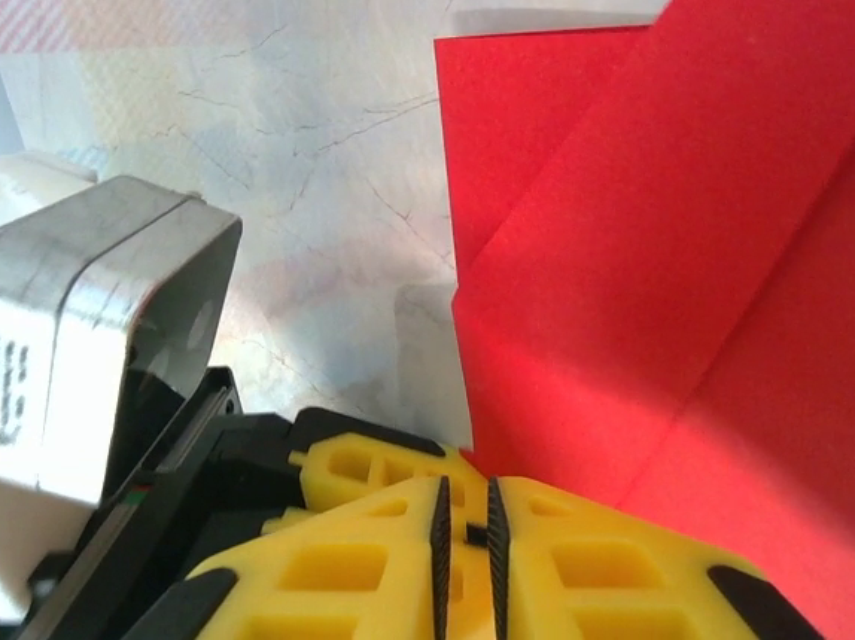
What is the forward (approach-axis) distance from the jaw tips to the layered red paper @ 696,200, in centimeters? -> 1.4 centimeters more.
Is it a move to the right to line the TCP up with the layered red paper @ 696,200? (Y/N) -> Y
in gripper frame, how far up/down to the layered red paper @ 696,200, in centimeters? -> Move the gripper 4.6 centimeters up.
